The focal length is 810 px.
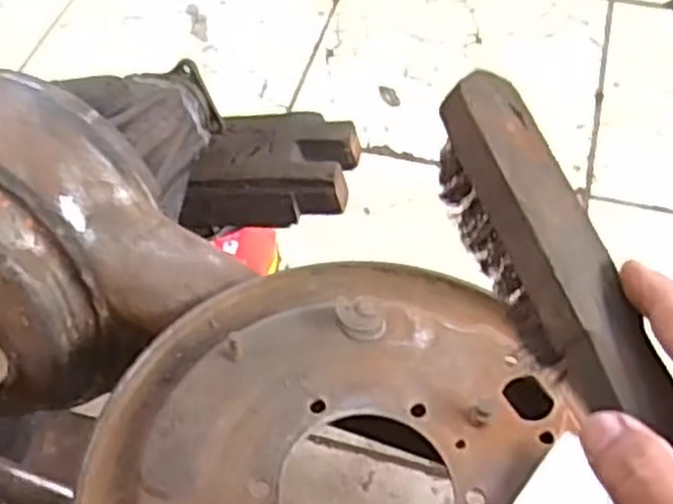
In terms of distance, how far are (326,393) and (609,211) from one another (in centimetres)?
63.1

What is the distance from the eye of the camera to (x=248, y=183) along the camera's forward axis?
75.3 cm

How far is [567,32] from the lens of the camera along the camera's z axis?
1135 mm

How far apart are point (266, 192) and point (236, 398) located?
0.322m

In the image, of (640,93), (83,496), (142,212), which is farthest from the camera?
(640,93)

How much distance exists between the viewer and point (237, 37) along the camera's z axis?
1.139m

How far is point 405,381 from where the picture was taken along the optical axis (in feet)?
1.553

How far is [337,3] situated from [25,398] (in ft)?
2.669

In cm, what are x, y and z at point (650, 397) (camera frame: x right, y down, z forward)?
(10.7, 5.0, 28.1)

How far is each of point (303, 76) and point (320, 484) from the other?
1.838 feet

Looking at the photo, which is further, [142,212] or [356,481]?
[356,481]

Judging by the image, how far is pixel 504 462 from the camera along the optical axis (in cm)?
44.1

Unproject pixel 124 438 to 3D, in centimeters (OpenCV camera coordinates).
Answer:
(-12.1, 10.6, 46.0)

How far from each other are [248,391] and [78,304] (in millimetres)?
137

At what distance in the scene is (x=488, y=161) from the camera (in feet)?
1.034

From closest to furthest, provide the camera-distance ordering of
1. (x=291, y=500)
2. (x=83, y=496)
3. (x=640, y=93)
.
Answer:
(x=83, y=496) → (x=291, y=500) → (x=640, y=93)

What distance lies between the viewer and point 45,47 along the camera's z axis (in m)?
1.123

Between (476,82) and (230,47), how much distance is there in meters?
0.852

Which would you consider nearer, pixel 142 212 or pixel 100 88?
pixel 142 212

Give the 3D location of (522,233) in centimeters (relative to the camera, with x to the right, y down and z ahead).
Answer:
(7.0, -0.7, 30.5)

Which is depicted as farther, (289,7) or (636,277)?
(289,7)

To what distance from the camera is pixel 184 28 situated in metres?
1.148

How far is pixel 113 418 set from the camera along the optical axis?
0.463 metres
